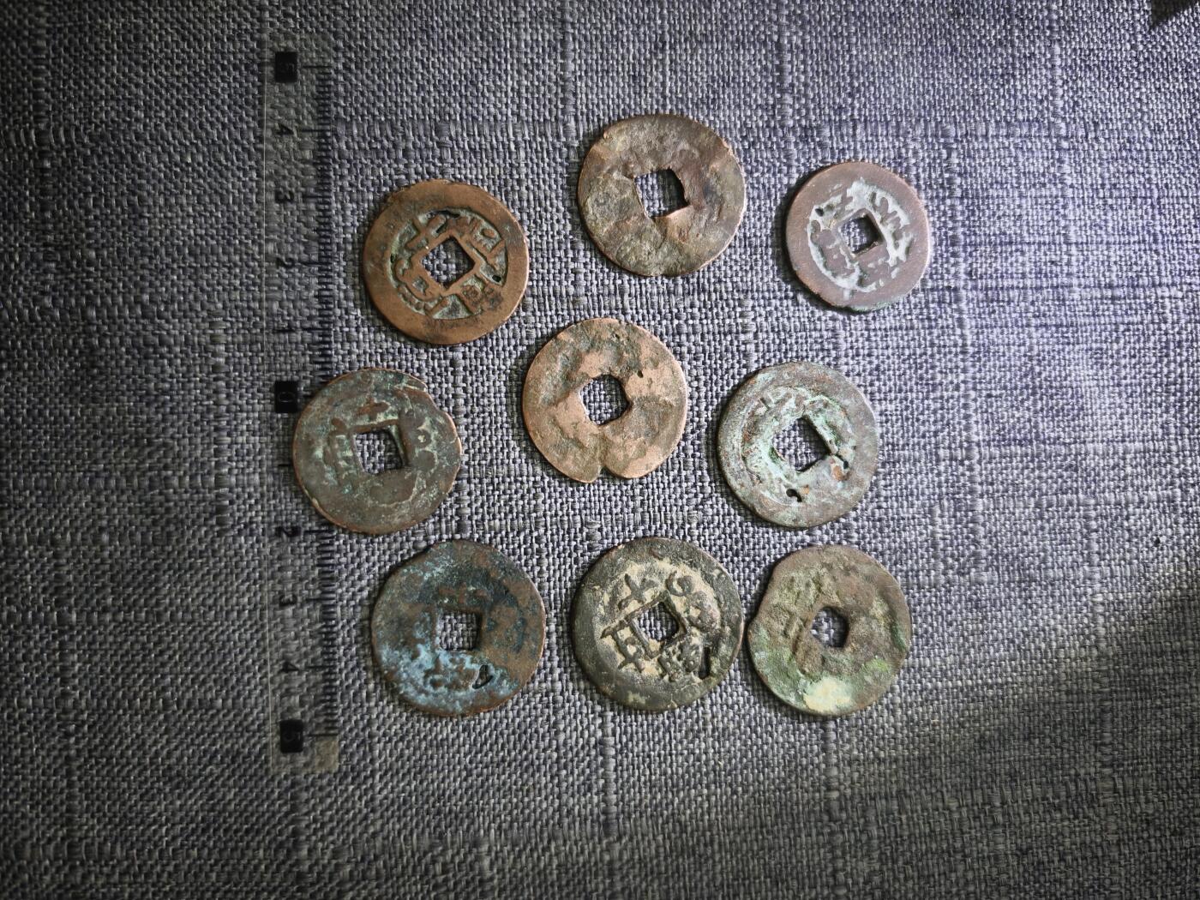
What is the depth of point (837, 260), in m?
0.128
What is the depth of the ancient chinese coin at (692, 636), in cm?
12.3
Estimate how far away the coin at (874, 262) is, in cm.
12.9
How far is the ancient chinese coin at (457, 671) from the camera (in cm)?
11.9
